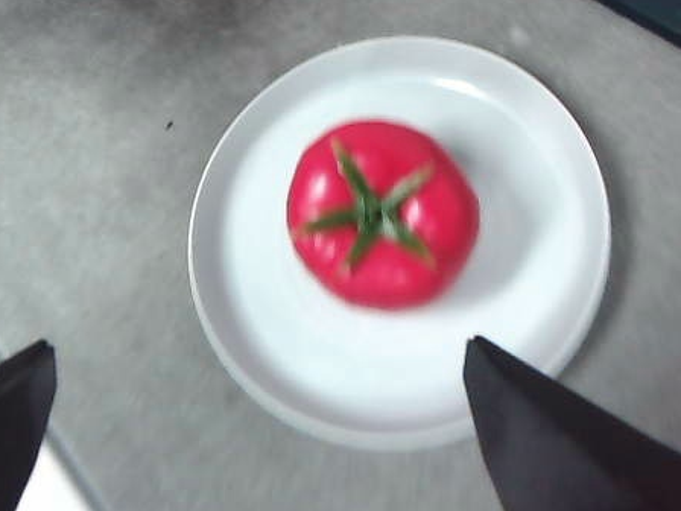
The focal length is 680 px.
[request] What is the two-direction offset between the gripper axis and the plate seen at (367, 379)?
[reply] right: 4.6 cm and down: 11.1 cm
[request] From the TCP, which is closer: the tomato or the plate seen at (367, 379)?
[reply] tomato
